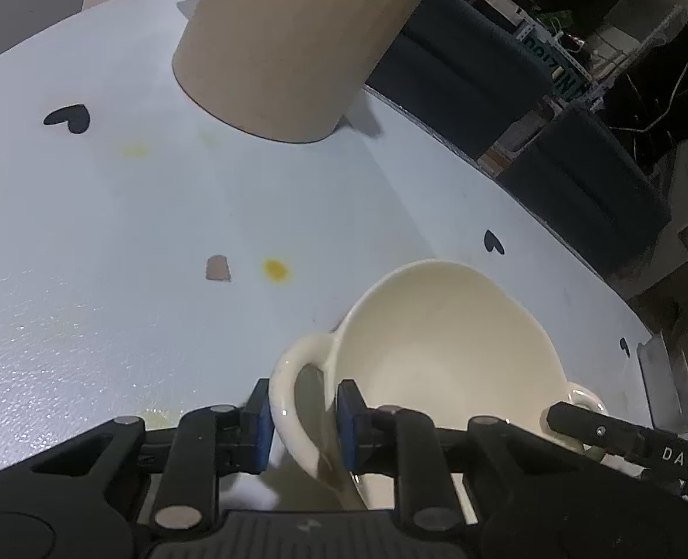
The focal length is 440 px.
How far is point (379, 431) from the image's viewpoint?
0.107 m

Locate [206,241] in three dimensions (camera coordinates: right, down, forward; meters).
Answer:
(-0.074, -0.021, 0.228)

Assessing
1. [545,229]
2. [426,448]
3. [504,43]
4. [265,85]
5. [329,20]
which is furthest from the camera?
[504,43]

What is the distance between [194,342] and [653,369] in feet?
1.777

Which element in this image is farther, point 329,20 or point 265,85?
point 265,85

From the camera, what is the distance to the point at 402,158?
38.5cm

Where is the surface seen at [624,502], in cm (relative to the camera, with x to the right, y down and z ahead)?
(4.8, 3.7, 5.6)

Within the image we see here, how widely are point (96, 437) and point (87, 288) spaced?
12.0 centimetres

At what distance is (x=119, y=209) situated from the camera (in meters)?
0.209

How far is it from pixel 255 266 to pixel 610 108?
1967 millimetres

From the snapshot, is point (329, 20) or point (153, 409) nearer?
point (153, 409)

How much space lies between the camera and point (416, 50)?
70.5cm

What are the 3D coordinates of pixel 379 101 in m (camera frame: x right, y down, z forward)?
(0.038, -0.182, 0.426)

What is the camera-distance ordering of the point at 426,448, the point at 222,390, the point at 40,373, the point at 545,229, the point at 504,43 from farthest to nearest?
the point at 504,43
the point at 545,229
the point at 222,390
the point at 40,373
the point at 426,448

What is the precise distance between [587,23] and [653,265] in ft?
4.541

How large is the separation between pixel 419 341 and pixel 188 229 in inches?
5.36

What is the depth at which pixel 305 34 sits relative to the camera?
0.235 m

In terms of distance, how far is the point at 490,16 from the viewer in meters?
1.552

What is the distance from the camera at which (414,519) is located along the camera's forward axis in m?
0.060

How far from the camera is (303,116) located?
292 mm

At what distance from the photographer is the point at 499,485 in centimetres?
7.1

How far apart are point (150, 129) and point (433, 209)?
0.766 feet

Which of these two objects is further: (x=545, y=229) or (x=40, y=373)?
(x=545, y=229)
